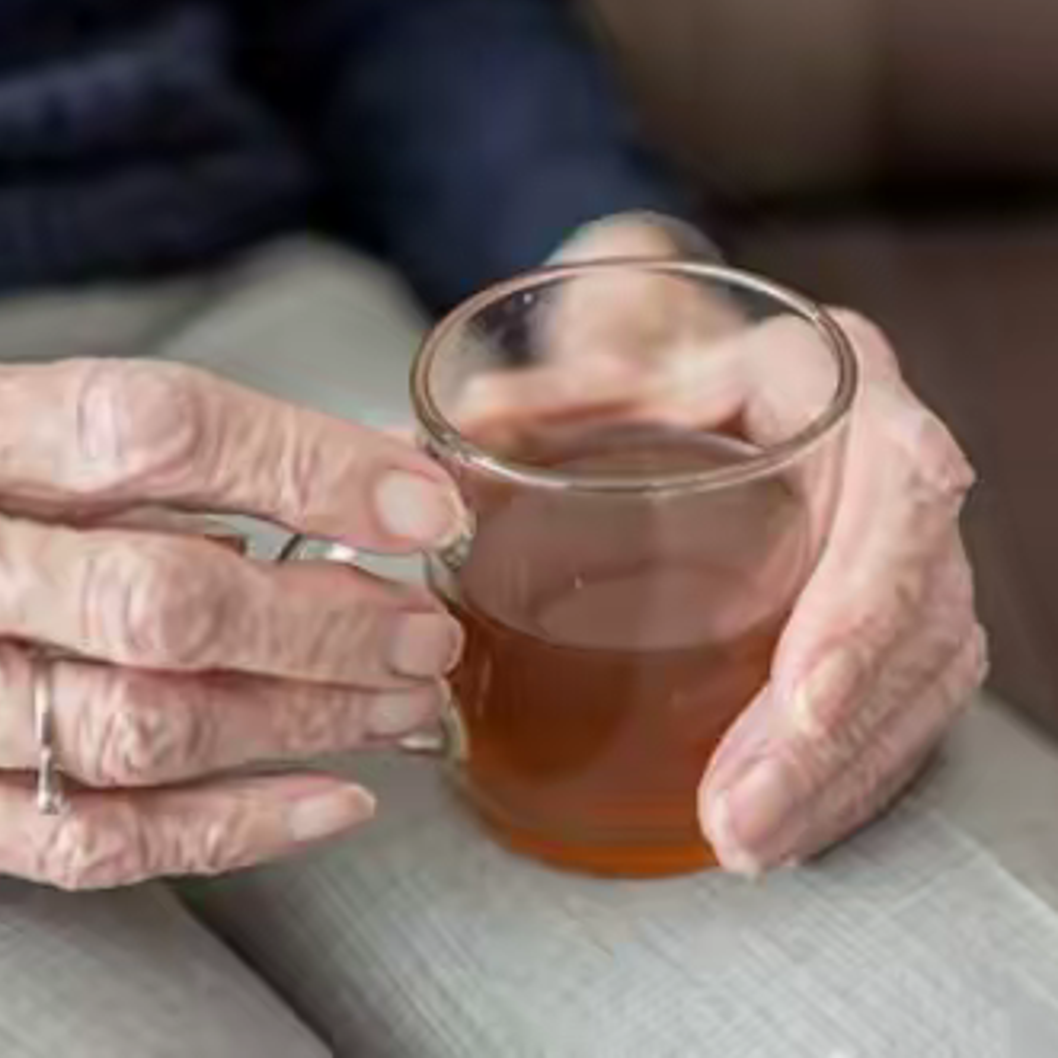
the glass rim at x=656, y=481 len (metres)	0.070
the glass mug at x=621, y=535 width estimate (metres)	0.084
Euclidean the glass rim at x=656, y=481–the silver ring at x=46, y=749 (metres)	0.104
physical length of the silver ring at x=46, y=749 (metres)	0.023
